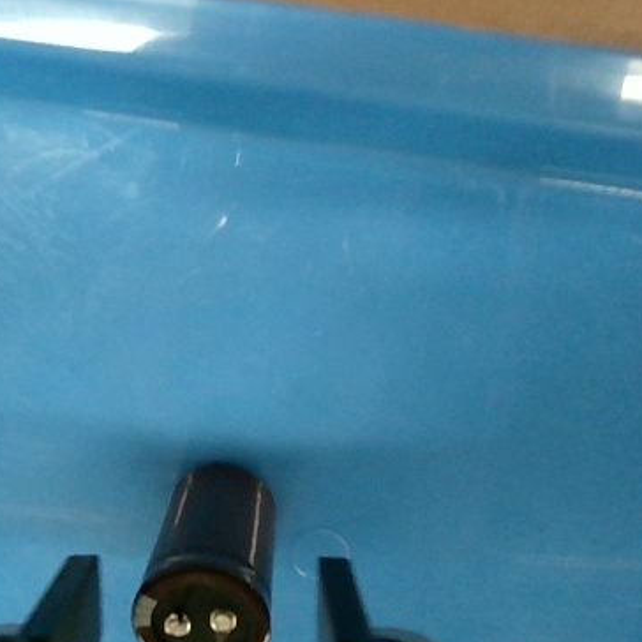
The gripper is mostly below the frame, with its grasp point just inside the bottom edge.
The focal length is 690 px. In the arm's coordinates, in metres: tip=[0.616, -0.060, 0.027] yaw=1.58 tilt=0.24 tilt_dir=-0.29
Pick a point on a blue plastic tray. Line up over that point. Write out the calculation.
Blue plastic tray: pixel (420, 157)
Where the gripper would land: (206, 617)
Error right in the image ≈ 0.050 m
Error up in the image ≈ 0.104 m
Image right, in the arm's axes = (cos(yaw), sin(yaw)) = (cos(1.58), sin(1.58)) = (-0.009, 1.000)
Image up, in the arm's axes = (-sin(yaw), cos(yaw)) = (-1.000, -0.009)
Move = error right * image right + error up * image up = 0.050 * (-0.009, 1.000) + 0.104 * (-1.000, -0.009) = (-0.104, 0.049) m
Goal = tip + move = (0.616, -0.060) + (-0.104, 0.049) = (0.512, -0.011) m
Length of the move = sqrt((-0.104)^2 + 0.049^2) = 0.115 m
Lined up before the move (within 0.02 m)? 0.115 >= 0.02, so no
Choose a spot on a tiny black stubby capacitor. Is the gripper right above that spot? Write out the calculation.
Tiny black stubby capacitor: pixel (205, 570)
Where the gripper would land: (206, 617)
Error right in the image ≈ 0.003 m
Error up in the image ≈ 0.026 m
Image right, in the arm's axes = (cos(yaw), sin(yaw)) = (cos(1.58), sin(1.58)) = (-0.009, 1.000)
Image up, in the arm's axes = (-sin(yaw), cos(yaw)) = (-1.000, -0.009)
Move = error right * image right + error up * image up = 0.003 * (-0.009, 1.000) + 0.026 * (-1.000, -0.009) = (-0.026, 0.003) m
Goal = tip + move = (0.616, -0.060) + (-0.026, 0.003) = (0.590, -0.057) m
Length of the move = sqrt((-0.026)^2 + 0.003^2) = 0.026 m
Lined up (within 0.02 m)? 0.026 >= 0.02, so no
